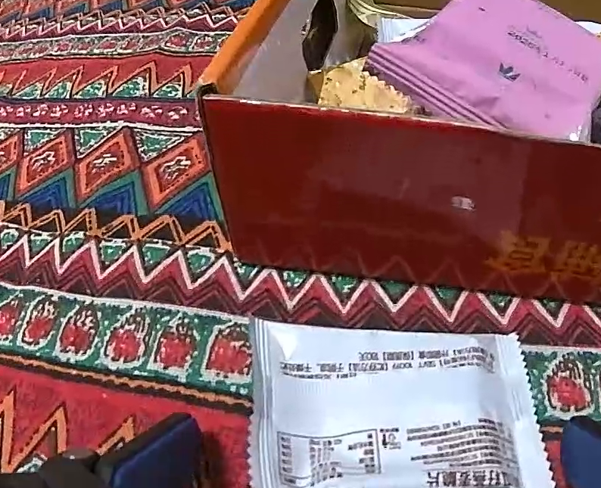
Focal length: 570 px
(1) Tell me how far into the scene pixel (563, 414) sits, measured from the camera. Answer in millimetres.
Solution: 150 millimetres
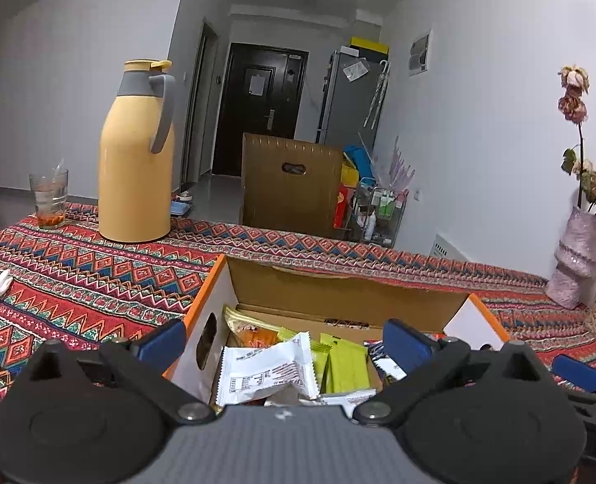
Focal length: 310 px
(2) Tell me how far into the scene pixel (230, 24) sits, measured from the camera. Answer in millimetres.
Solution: 3788 millimetres
